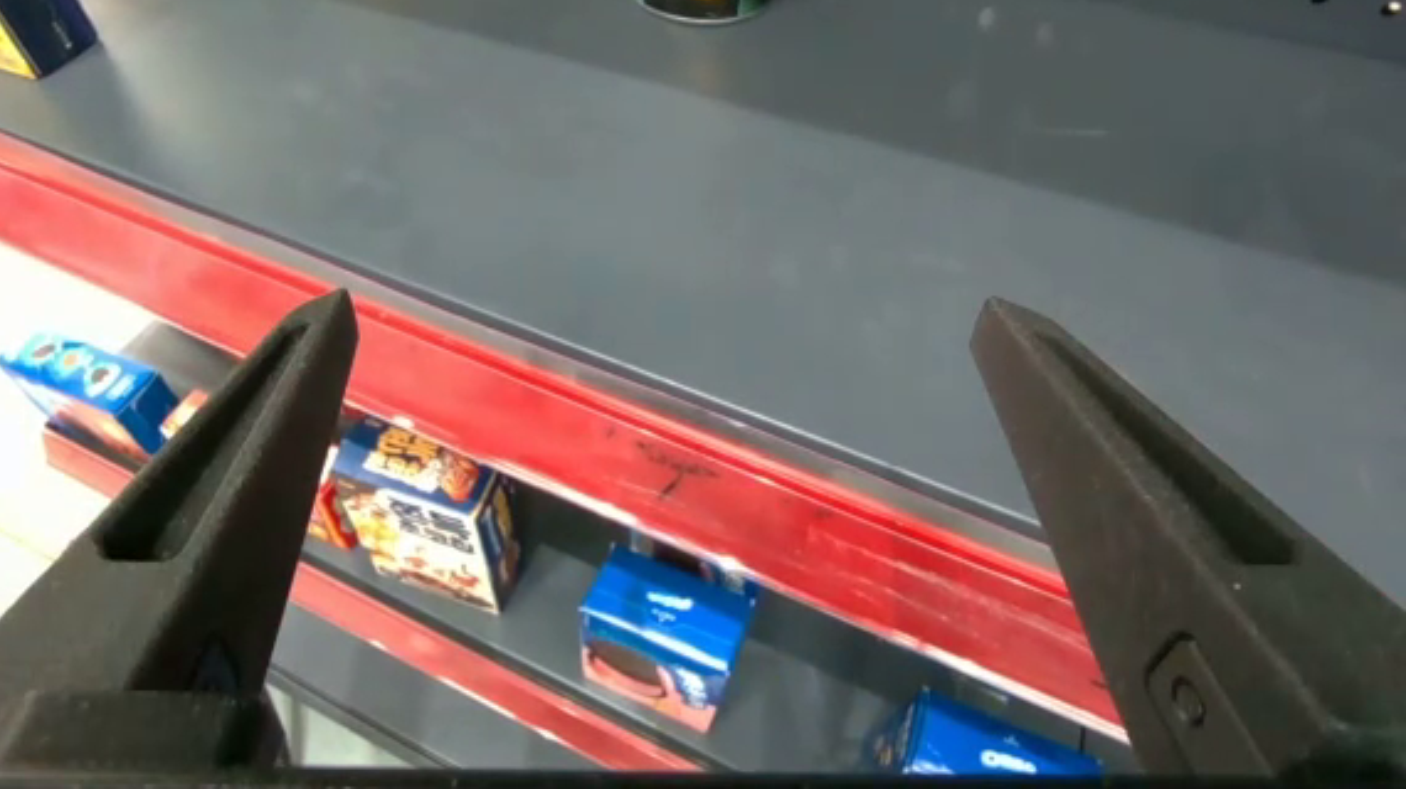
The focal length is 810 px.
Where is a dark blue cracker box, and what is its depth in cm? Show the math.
Position in the image: (104, 395)
Edges: (6, 354), (162, 421)
Apparent span = sqrt((162 - 6)^2 + (421 - 354)^2) = 170 px
Actual span: about 13.9 cm
Distance from the camera = focal length * actual span / apparent span = 810 * 13.9 / 170 = 66.2 cm
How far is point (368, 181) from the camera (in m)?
0.32
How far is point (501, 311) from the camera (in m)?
0.28
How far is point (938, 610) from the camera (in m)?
0.27
